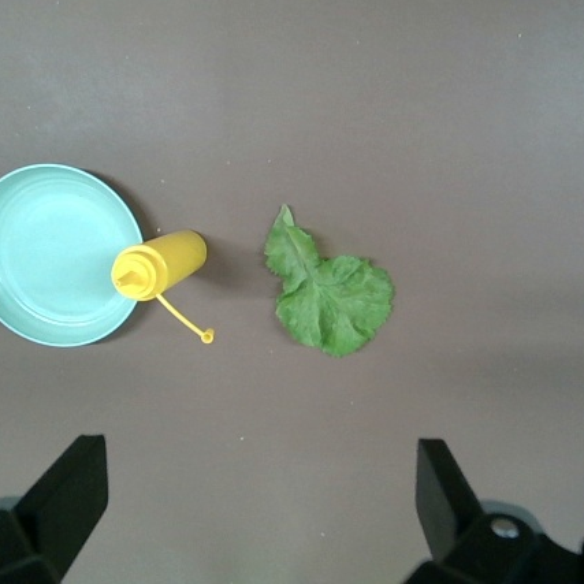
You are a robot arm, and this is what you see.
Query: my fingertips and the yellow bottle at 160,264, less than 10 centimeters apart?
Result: no
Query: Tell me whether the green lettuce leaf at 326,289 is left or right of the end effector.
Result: right
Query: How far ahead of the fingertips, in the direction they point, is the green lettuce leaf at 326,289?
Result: about 0.398 meters
